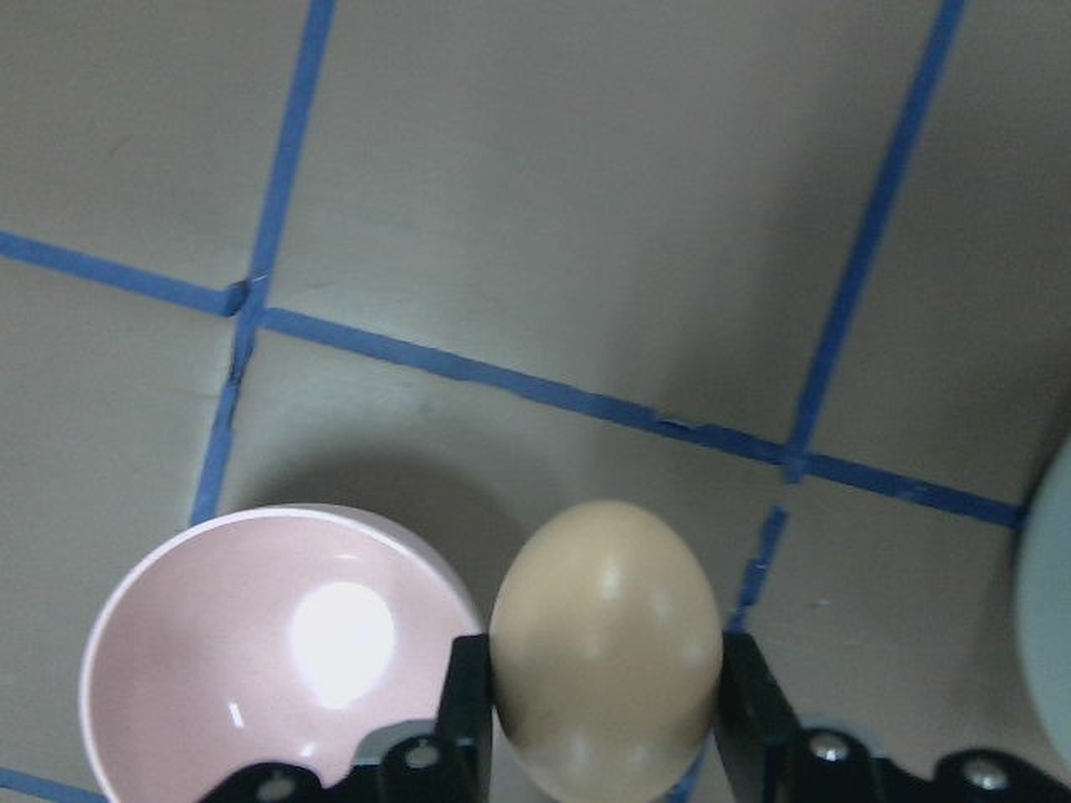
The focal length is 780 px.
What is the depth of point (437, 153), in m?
0.313
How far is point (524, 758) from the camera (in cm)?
14.3
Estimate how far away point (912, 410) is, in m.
0.325
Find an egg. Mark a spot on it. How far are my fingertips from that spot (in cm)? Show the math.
Where the fingertips would meet: pixel (600, 682), depth ≈ 16.0 cm
Egg: pixel (604, 619), depth ≈ 13.7 cm
Forward = object depth - fingertip depth = 13.7 - 16.0 = -2.3 cm
Right of the fingertips ≈ -0.1 cm
Down from the fingertips ≈ -1.9 cm
Total distance = √(forward² + right² + down²) = √((-2.3)² + (-0.1)² + (-1.9)²) = 3.0 cm
